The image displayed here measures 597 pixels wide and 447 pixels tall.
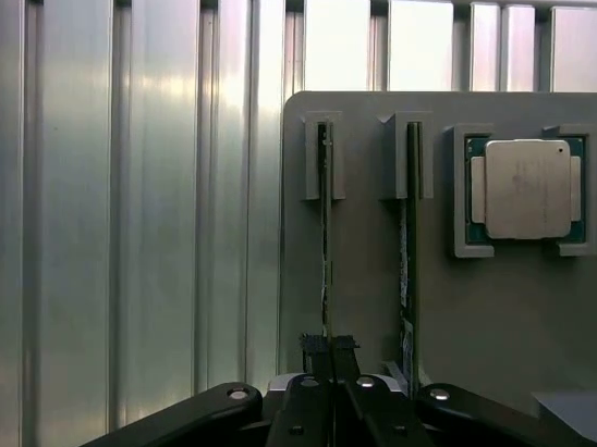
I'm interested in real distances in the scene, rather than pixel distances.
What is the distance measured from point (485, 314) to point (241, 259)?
11.6cm

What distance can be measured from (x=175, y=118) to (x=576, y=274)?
0.659 ft

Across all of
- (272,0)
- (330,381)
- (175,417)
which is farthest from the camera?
(272,0)

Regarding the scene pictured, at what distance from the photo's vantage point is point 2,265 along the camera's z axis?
7.88 inches

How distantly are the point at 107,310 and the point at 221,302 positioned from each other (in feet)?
0.174

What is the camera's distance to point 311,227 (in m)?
0.196

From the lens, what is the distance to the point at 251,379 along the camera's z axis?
0.203 m

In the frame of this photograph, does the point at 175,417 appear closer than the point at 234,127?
Yes

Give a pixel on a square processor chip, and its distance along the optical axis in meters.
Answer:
[524,188], 0.180 meters

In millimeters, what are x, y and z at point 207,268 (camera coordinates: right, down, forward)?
(-42, 21, 202)

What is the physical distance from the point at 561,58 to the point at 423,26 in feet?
0.227

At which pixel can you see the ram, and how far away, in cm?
[327,230], 18.3 cm

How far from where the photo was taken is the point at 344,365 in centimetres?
12.3

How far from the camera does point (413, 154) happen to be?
16.8 cm

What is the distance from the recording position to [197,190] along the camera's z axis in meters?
0.201

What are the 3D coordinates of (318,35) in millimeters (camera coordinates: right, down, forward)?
(9, -88, 198)

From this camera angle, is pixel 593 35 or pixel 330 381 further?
pixel 593 35

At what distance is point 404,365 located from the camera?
0.611ft

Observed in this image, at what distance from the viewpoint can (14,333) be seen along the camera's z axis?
0.201 meters
